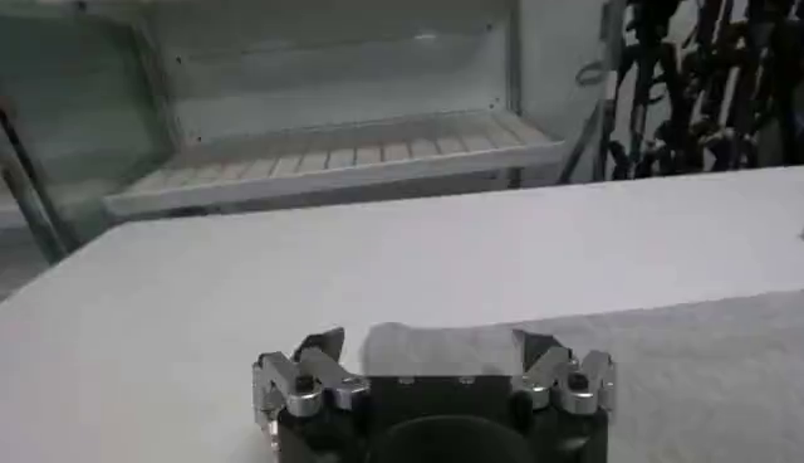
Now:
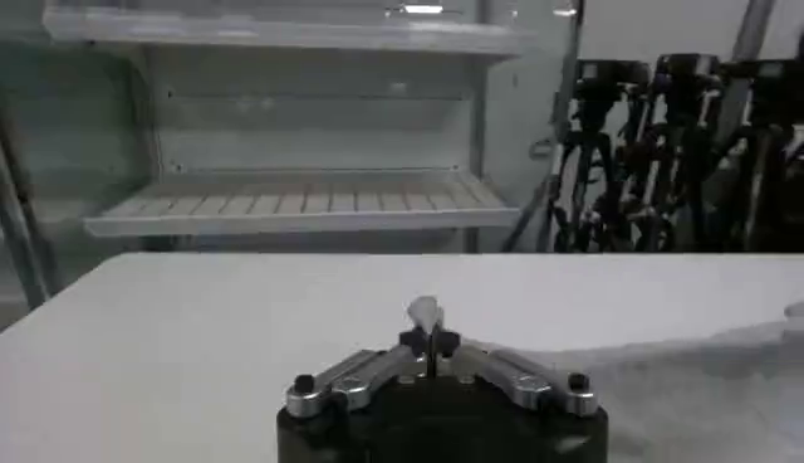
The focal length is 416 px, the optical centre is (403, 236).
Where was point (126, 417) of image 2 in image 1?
[94, 411]
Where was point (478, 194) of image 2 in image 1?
[517, 131]
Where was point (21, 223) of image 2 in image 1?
[41, 210]
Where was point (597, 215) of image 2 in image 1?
[661, 144]
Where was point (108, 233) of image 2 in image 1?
[131, 209]
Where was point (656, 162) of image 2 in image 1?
[735, 69]
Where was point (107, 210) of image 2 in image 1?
[128, 187]
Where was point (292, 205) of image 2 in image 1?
[314, 163]
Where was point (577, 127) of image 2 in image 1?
[633, 41]
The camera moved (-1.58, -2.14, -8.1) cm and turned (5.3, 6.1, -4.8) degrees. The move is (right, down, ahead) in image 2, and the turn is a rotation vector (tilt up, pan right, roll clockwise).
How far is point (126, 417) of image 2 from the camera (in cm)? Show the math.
In image 1: (94, 411)
Lens distortion: small
Without the rotation = (94, 411) rotated by (-5.3, -6.1, 4.8) degrees = (-15, 445)
Parallax in x = -15 - 126 = -141 px
Pixels from centre = -15 - 403 = -418 px
Depth = (focal length * move right - pixels from centre * move ahead) / parallax = (416 * (-1.58) - (-418) * (-8.1)) / (-141) = (-657.28 - 3385.8) / (-141) = -4043.08 / (-141) = 28.7 cm
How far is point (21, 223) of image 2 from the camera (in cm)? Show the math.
In image 1: (41, 210)
Lens distortion: small
Without the rotation = (41, 210) rotated by (-5.3, -6.1, 4.8) degrees = (-40, 213)
Parallax in x = -40 - 21 = -61 px
Pixels from centre = -40 - 403 = -443 px
Depth = (focal length * move right - pixels from centre * move ahead) / parallax = (416 * (-1.58) - (-443) * (-8.1)) / (-61) = (-657.28 - 3588.3) / (-61) = -4245.58 / (-61) = 69.6 cm
